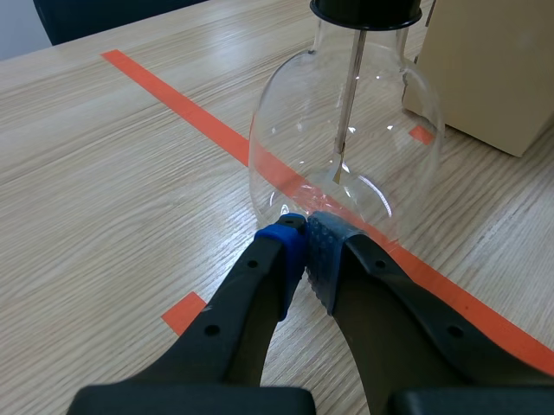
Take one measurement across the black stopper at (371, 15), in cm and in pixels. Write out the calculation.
Physical size ≈ 3.7 cm
Endpoints: (318, 15), (421, 15)
Size in the image = 421 - 318 = 103 px
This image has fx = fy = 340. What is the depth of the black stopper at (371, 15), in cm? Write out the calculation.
Depth = focal length × physical size / size in the image = 340 × 3.7 / 103 = 12.2 cm
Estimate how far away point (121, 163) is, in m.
0.247
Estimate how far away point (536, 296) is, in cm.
17.2
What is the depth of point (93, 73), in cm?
34.0
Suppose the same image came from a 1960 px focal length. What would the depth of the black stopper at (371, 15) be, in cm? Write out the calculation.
Depth = focal length × physical size / size in the image = 1960 × 3.7 / 103 = 70.4 cm
